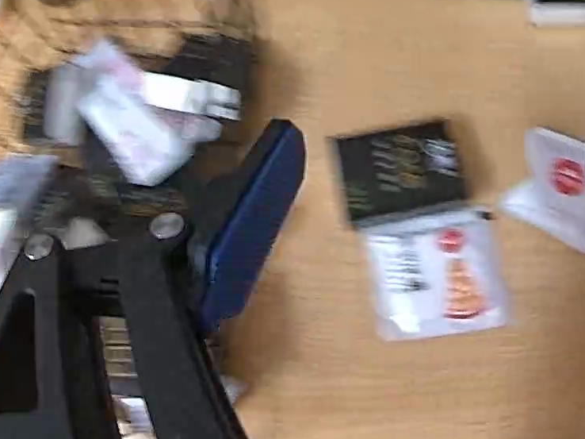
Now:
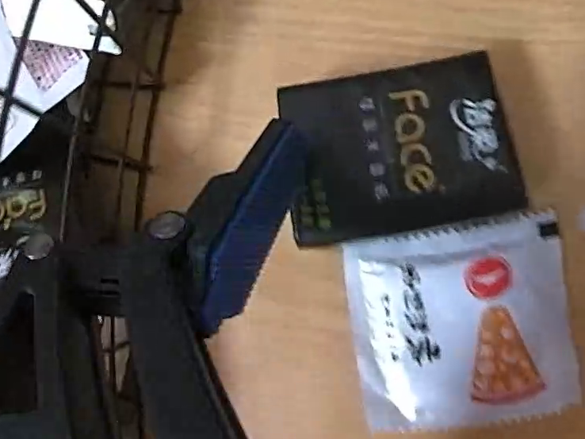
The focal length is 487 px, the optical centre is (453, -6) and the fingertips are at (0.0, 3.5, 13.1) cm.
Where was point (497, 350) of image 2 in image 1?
[456, 284]
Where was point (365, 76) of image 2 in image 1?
[378, 130]
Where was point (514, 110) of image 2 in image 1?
[463, 152]
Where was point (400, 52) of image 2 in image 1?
[395, 121]
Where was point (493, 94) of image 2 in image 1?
[450, 140]
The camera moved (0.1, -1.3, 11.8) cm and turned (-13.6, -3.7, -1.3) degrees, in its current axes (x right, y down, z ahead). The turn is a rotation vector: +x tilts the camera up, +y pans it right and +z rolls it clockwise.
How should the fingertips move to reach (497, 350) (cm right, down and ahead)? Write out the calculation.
In image 1: (456, 284)
Lens distortion: too large to triangulate
Estimated depth ≈ 11.1 cm
Right of the camera ≈ 1.2 cm
Down from the camera ≈ 10.1 cm
From the fingertips = (right, down, depth) − fingertips = (1.2, 10.1, 11.1) − (0.0, 3.5, 13.1) = (1.2, 6.6, -2.0) cm
If I closed now, would that point be between the fingertips? no
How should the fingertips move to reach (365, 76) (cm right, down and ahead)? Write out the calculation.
In image 1: (378, 130)
Lens distortion: too large to triangulate
Estimated depth ≈ 13.1 cm
Right of the camera = (x − centre x) × depth / focal length = (365 − 453) × 13.1 / 487 = -2.4 cm
Down from the camera = (y − centre y) × depth / focal length = (76 − (-6)) × 13.1 / 487 = 2.2 cm
From the fingertips = (right, down, depth) − fingertips = (-2.4, 2.2, 13.1) − (0.0, 3.5, 13.1) = (-2.4, -1.3, 0.0) cm
If I closed now, would that point be between the fingertips? maybe
